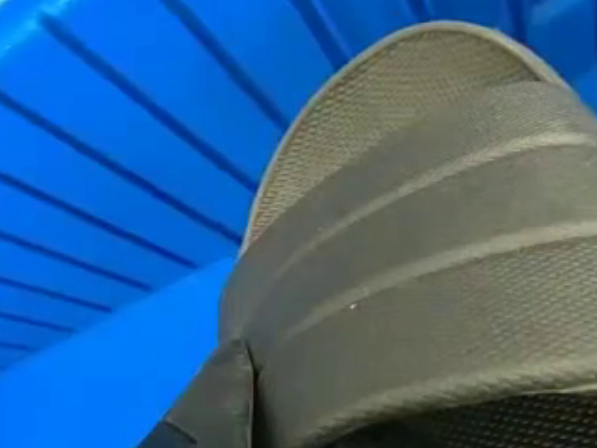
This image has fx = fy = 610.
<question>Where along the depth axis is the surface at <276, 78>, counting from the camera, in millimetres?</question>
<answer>Maybe 234 mm.</answer>
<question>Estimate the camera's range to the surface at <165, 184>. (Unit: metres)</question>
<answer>Roughly 0.266 m.</answer>
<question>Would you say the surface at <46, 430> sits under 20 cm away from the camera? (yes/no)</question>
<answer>No</answer>
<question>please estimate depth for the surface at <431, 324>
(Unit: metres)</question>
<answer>It's about 0.081 m away.</answer>
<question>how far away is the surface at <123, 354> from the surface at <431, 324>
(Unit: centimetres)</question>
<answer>It's about 30.7 cm.</answer>
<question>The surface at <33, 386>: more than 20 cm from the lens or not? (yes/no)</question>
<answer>Yes</answer>
